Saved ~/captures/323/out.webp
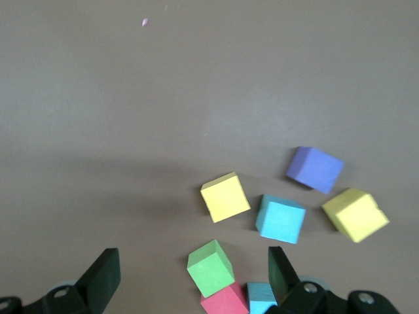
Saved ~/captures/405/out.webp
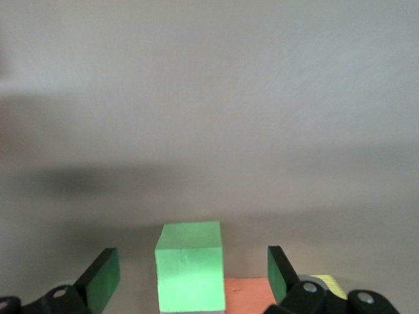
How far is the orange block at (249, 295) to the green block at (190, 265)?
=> 8.3 centimeters.
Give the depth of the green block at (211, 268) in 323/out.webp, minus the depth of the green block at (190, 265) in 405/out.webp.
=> 20.2 centimeters.
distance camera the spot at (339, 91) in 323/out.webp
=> 44.8 centimeters.
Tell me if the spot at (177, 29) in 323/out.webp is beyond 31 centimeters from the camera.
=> Yes.
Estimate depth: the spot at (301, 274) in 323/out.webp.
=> 47.1 centimeters.
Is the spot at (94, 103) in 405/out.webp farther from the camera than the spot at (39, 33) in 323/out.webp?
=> No.
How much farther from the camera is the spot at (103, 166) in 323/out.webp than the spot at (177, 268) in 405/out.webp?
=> 25.6 centimeters.
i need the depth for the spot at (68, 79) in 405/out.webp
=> 25.6 centimeters.
